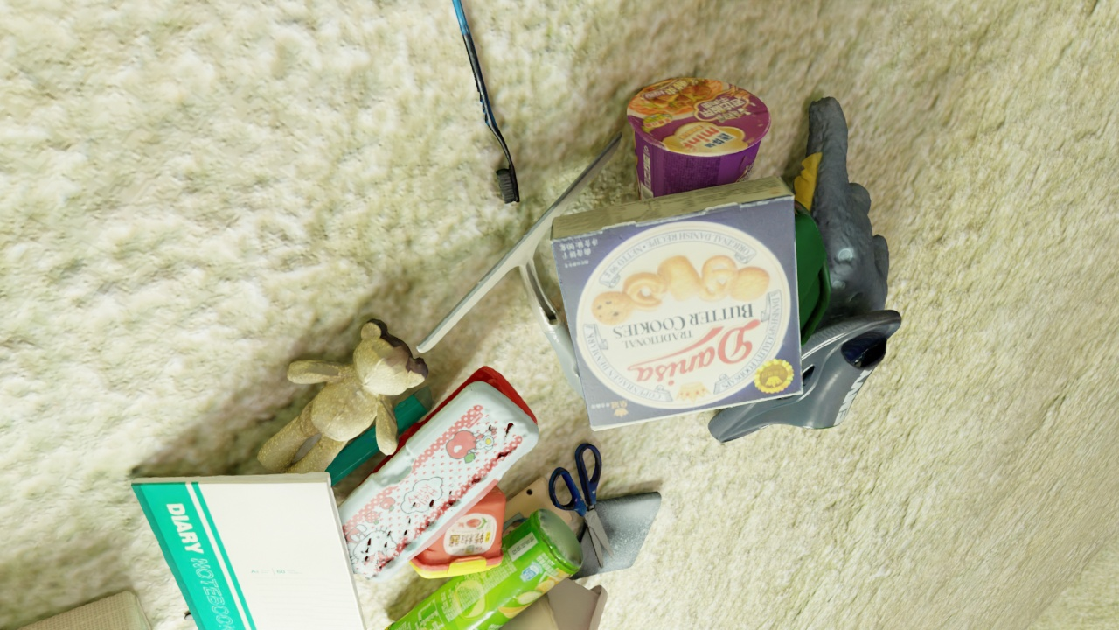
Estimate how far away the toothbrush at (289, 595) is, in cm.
73.6
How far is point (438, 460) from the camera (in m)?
0.616
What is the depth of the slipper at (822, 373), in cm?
84.5
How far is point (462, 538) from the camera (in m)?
0.711
